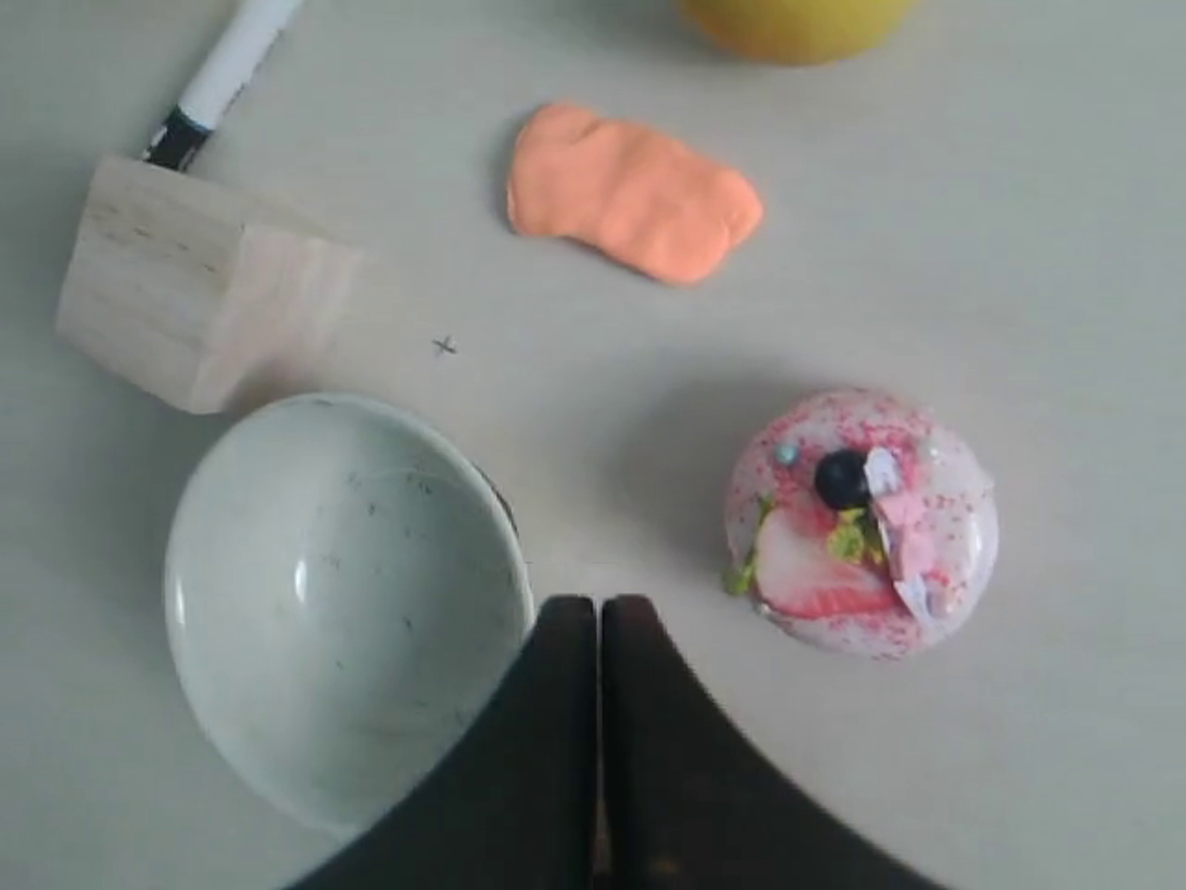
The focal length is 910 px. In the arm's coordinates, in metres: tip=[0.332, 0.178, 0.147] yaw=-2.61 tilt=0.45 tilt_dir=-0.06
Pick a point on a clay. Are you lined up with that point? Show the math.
Clay: pixel (634, 193)
Where the gripper would land: (769, 490)
Error right in the image ≈ -0.052 m
Error up in the image ≈ 0.082 m
Image right, in the arm's axes = (cos(yaw), sin(yaw)) = (cos(-2.61), sin(-2.61)) = (-0.862, -0.507)
Image up, in the arm's axes = (-sin(yaw), cos(yaw)) = (0.507, -0.862)
Move = error right × image right + error up × image up = -0.052 × (-0.862, -0.507) + 0.082 × (0.507, -0.862) = (0.086, -0.044) m
New position = tip + move = (0.332, 0.178) + (0.086, -0.044) = (0.418, 0.134) m
Distance to move = √(0.086² + (-0.044)²) = 0.097 m
Lined up (within 0.02 m)? 0.097 ≥ 0.02, so no
